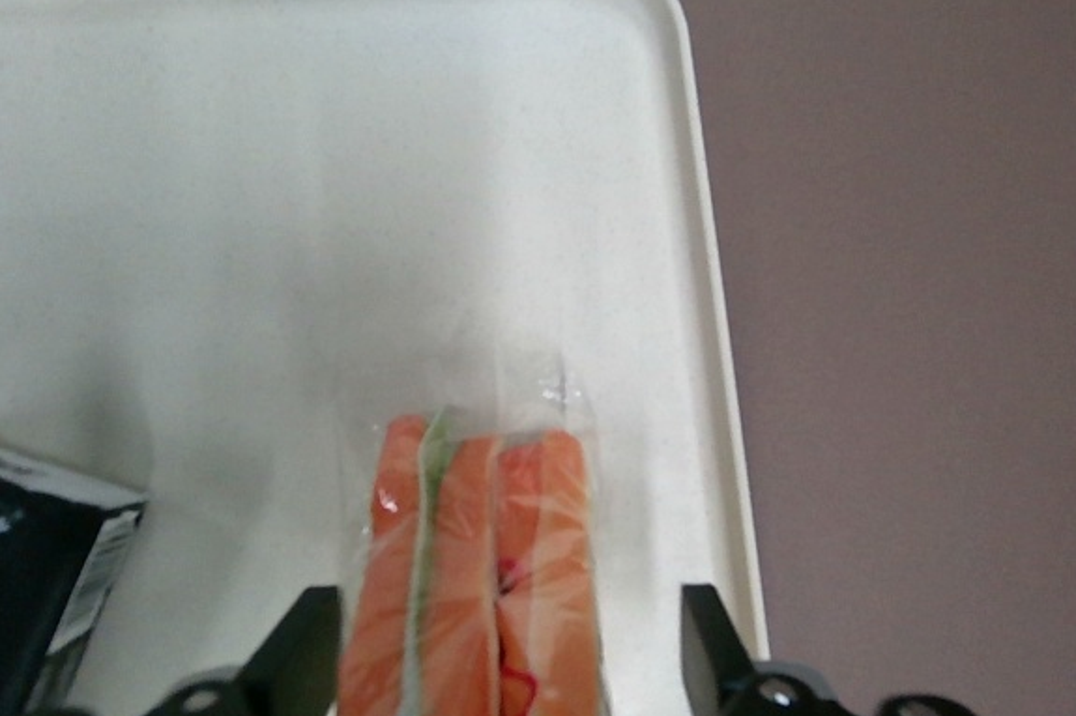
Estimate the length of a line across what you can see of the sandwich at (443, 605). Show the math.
Physical size ≈ 4.8 cm
Endpoints: (356, 605), (596, 605)
Size in the image = 596 - 356 = 240 px
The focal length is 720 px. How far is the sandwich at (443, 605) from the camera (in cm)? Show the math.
Depth = focal length * physical size / size in the image = 720 * 4.8 / 240 = 14.4 cm
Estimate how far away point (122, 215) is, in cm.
19.7
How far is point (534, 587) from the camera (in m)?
0.14
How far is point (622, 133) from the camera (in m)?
0.22
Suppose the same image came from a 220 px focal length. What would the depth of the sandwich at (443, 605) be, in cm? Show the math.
Depth = focal length * physical size / size in the image = 220 * 4.8 / 240 = 4.4 cm
